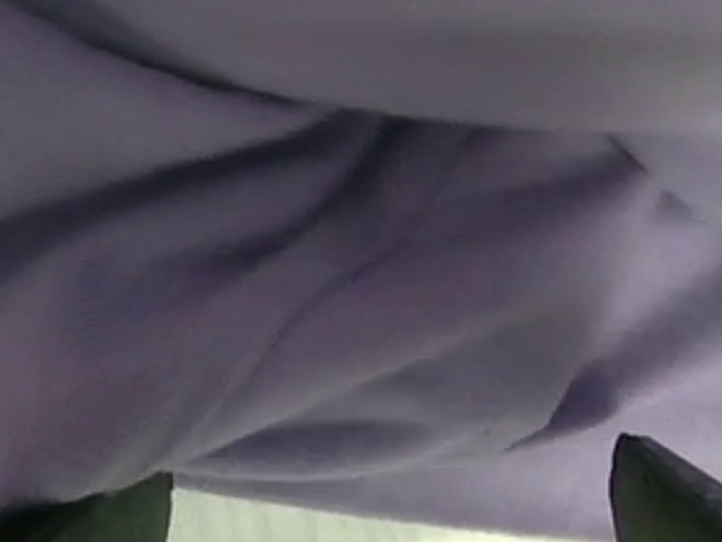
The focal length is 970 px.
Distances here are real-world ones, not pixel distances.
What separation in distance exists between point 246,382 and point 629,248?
0.194 ft

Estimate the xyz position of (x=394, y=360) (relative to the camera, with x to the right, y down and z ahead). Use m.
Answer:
(0.005, 0.013, 0.135)

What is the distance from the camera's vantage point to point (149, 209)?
122mm

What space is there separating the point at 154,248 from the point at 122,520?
3.6 cm

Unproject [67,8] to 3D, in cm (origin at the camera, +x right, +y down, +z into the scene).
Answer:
(-3.2, -2.9, 11.1)

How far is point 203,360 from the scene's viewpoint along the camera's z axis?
0.408 ft

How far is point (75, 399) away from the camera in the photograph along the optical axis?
0.389 ft

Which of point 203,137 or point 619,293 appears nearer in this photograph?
point 203,137

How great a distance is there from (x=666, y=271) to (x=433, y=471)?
0.049m

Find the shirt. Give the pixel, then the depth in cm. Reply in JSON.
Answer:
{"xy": [391, 107], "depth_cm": 12.4}

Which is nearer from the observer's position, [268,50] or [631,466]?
[268,50]

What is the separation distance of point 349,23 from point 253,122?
0.69 inches

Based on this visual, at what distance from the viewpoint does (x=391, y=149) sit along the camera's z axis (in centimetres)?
13.1

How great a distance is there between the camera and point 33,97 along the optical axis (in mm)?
109

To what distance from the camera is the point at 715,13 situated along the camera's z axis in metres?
0.113

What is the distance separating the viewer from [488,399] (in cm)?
14.6

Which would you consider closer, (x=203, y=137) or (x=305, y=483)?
(x=203, y=137)

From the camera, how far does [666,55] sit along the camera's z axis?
0.118m
